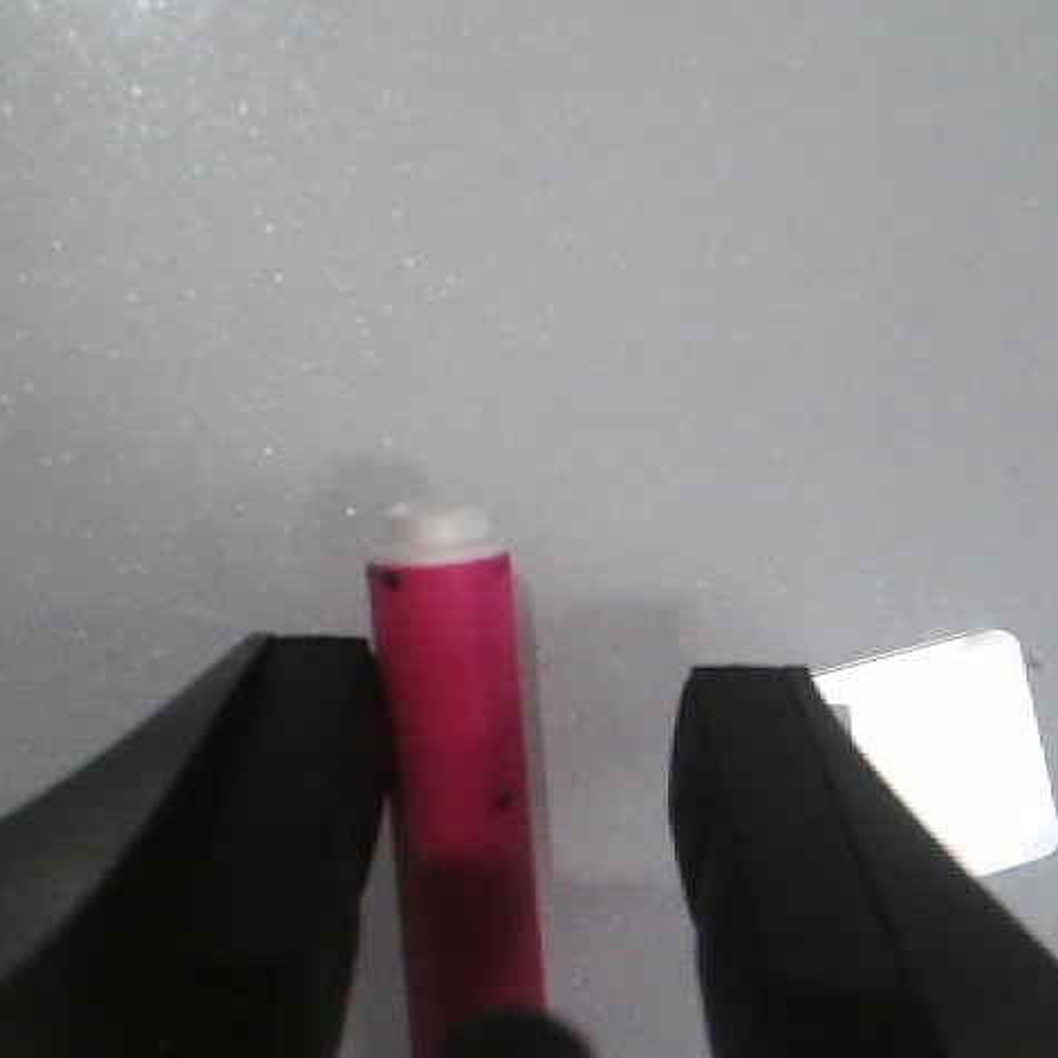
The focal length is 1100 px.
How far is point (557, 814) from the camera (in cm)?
14.4
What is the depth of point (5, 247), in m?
0.13
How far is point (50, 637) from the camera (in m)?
0.14
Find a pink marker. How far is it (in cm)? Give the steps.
Pixel: (458, 740)
Endpoints: (396, 794), (530, 781)
Size in pixels = √((530 − 396)² + (794 − 781)²) = 135 px
Physical size ≈ 1.4 cm
Depth = focal length × physical size ÷ size in pixels = 1100 × 1.4 ÷ 135 = 11.4 cm
